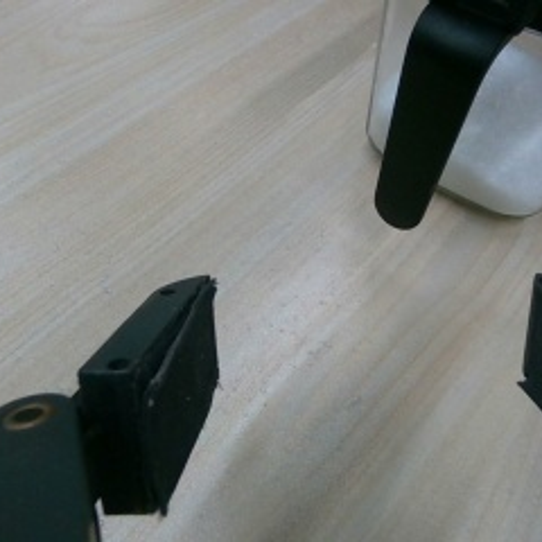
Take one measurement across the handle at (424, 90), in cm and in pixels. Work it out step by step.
Real size: about 1.8 cm
Opposite edges: (399, 77), (467, 114)
Size in the image = sqrt((467 - 399)^2 + (114 - 77)^2) = 77 px
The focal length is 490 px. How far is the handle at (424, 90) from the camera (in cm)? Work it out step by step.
Distance = focal length * real size / size in the image = 490 * 1.8 / 77 = 11.5 cm
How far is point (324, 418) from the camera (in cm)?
13.3
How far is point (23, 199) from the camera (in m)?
0.164
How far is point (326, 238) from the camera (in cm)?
16.4
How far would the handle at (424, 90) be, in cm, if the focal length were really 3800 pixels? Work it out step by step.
Distance = focal length * real size / size in the image = 3800 * 1.8 / 77 = 88.8 cm
